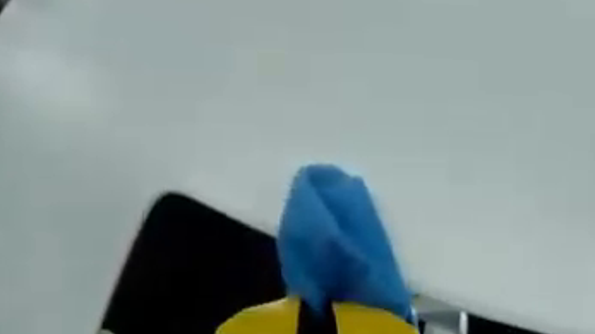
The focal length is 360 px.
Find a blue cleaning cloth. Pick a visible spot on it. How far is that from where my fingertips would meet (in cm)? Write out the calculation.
Where the fingertips would meet: pixel (329, 285), depth ≈ 12.8 cm
Blue cleaning cloth: pixel (336, 254), depth ≈ 11.1 cm
Ahead = object depth − fingertip depth = 11.1 − 12.8 = -1.7 cm
Right of the fingertips ≈ 0.1 cm
Down from the fingertips ≈ -1.8 cm
Total distance = √(ahead² + right² + down²) = √((-1.7)² + 0.1² + (-1.8)²) = 2.5 cm
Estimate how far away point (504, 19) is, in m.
0.162
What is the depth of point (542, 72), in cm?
14.5
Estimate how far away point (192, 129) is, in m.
0.191
